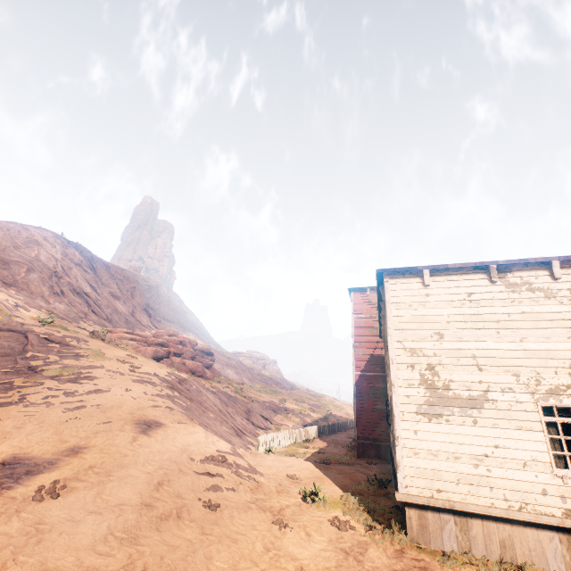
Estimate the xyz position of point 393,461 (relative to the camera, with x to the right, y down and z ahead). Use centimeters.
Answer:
(423, 693, 1123)

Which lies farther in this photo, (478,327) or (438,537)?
(478,327)

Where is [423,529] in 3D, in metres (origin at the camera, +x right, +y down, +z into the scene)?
(3.32, 5.88, 6.88)

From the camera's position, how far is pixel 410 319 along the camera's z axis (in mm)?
8641

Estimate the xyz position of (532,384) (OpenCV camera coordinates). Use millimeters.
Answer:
(6221, 2508, 7199)

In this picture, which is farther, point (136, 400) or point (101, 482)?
point (136, 400)

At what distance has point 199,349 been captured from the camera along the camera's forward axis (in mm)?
36594

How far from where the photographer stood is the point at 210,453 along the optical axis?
10289mm

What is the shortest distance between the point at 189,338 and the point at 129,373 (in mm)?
22606

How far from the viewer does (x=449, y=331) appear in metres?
8.21

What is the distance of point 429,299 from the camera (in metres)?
8.70

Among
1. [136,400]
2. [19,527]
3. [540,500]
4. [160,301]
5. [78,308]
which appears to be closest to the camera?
[19,527]

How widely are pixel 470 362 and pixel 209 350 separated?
113 feet

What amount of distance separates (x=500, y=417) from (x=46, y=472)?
455 inches

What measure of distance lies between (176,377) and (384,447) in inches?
556

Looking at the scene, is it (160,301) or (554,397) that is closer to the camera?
(554,397)

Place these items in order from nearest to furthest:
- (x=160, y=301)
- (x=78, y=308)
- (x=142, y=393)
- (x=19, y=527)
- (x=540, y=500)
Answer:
(x=19, y=527) < (x=540, y=500) < (x=142, y=393) < (x=78, y=308) < (x=160, y=301)

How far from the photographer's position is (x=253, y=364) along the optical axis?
6650 cm

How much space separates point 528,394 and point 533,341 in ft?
4.58

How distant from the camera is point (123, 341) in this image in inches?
1084

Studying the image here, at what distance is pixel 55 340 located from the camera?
17.8 metres

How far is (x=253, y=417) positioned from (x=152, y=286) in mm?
54589

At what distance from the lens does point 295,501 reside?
9.21 m
